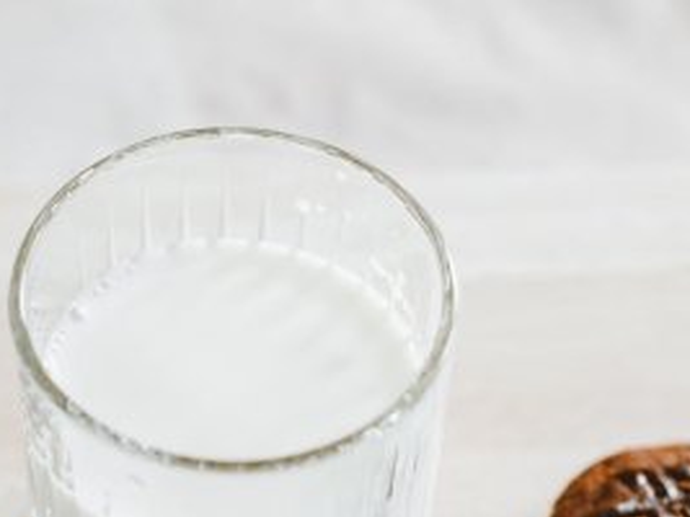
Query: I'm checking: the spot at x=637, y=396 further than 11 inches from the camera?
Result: Yes.
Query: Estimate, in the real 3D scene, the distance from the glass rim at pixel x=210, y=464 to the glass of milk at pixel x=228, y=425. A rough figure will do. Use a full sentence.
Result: As the crow flies, the glass rim at pixel x=210, y=464 to the glass of milk at pixel x=228, y=425 is 1 inch.
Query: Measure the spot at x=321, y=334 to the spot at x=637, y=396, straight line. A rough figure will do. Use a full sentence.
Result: The spot at x=321, y=334 and the spot at x=637, y=396 sit about 4 inches from each other.
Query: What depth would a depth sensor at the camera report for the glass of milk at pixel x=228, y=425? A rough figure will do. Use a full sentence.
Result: The distance from the camera to the glass of milk at pixel x=228, y=425 is 22 inches.
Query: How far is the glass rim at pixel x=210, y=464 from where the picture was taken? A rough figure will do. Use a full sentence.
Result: The distance between the lens and the glass rim at pixel x=210, y=464 is 21 inches.
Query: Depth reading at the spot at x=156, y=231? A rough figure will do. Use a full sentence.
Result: From the viewpoint of this photo, the spot at x=156, y=231 is 24 inches away.
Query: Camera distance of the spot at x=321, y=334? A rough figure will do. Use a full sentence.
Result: From where the picture was taken, the spot at x=321, y=334 is about 23 inches away.
